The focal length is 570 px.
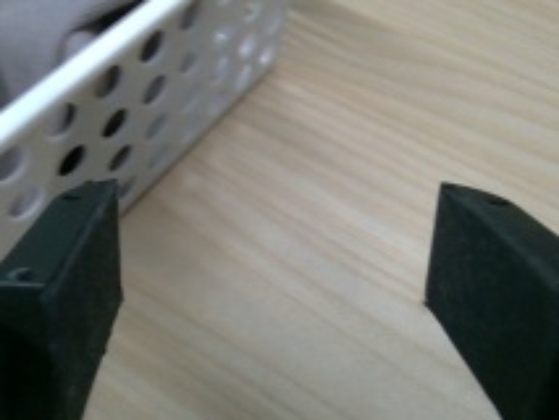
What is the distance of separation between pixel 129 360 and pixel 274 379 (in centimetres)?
3.9

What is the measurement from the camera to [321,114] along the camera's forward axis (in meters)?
0.203

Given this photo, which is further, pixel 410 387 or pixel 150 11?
pixel 410 387

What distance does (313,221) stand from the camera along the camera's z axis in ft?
0.591

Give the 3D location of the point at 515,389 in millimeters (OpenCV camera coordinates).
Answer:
(32, 24, 82)

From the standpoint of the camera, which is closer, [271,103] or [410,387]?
[410,387]

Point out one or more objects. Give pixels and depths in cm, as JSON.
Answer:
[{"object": "basket wall", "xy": [61, 164], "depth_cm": 11.5}]

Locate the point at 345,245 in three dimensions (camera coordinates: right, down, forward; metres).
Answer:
(0.019, 0.011, 0.177)

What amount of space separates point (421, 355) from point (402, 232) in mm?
38

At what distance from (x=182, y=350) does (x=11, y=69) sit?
4.28 inches

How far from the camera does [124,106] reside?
13.7 centimetres

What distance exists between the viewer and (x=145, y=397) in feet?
0.482

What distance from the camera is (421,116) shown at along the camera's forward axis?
0.207 meters

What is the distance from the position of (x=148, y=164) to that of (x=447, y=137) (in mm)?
104

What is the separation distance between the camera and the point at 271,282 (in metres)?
0.168

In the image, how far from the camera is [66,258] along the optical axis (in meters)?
0.071

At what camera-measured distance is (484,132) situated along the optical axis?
206mm

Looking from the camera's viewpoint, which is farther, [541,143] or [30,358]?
[541,143]
